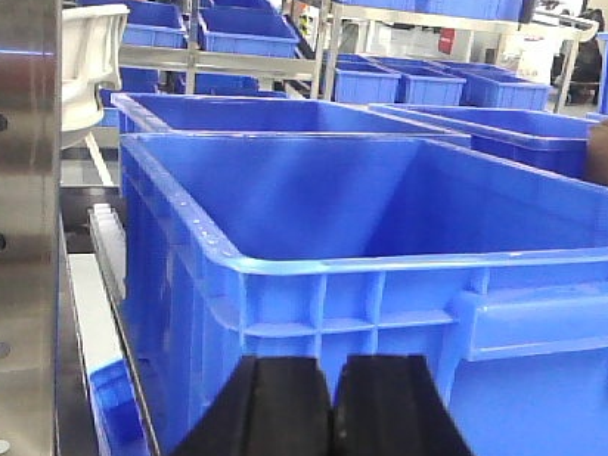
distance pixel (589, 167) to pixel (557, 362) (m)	0.570
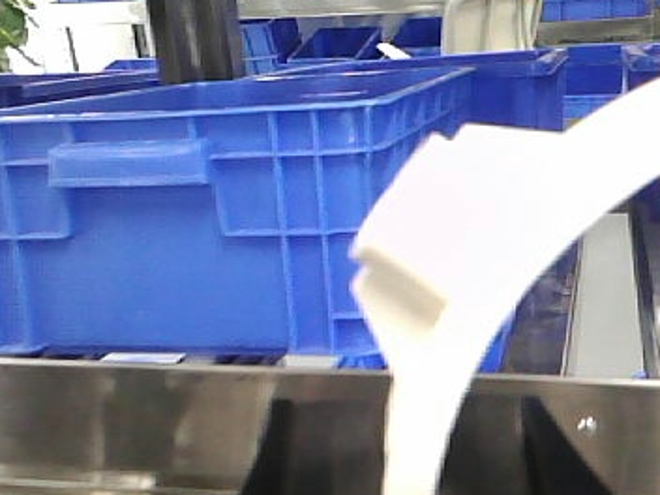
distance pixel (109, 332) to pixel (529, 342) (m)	0.293
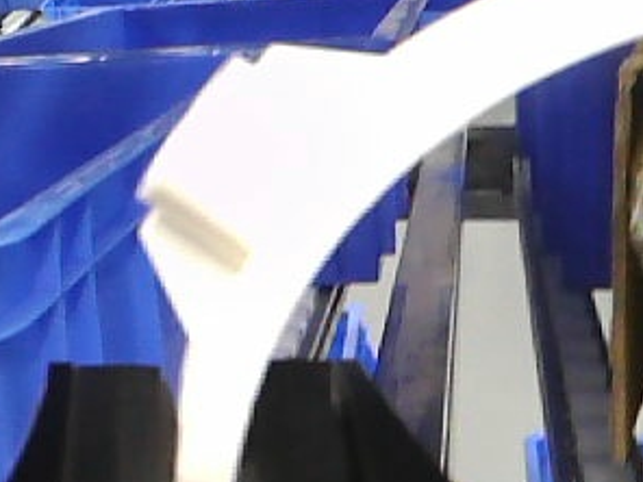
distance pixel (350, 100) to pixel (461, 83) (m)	0.011
